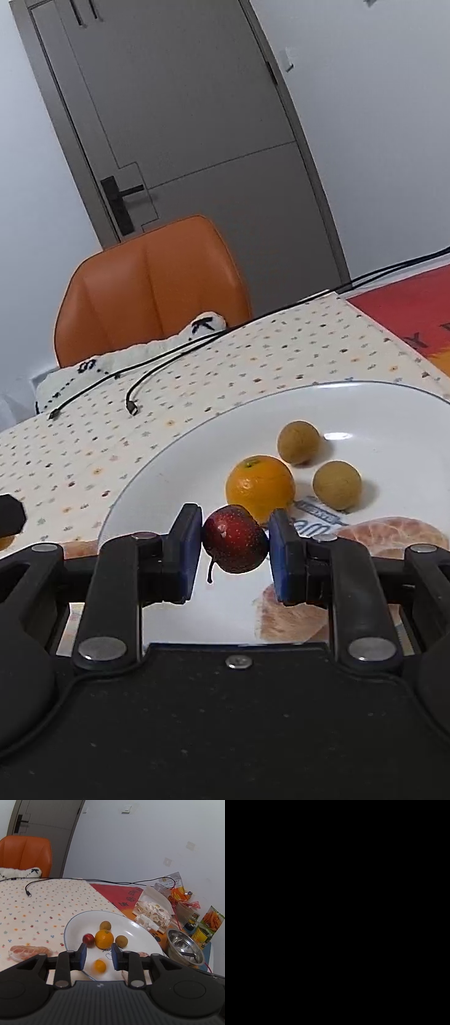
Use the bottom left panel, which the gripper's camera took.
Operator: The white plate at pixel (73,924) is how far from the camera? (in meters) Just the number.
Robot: 0.248
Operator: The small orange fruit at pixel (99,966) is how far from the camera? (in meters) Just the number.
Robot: 0.202
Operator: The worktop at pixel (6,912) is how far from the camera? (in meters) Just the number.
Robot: 0.251
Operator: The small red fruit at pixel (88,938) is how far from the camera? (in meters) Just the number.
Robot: 0.239
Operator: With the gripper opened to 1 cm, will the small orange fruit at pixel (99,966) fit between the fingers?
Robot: no
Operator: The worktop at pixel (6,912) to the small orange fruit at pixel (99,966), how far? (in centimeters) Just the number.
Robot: 25.0
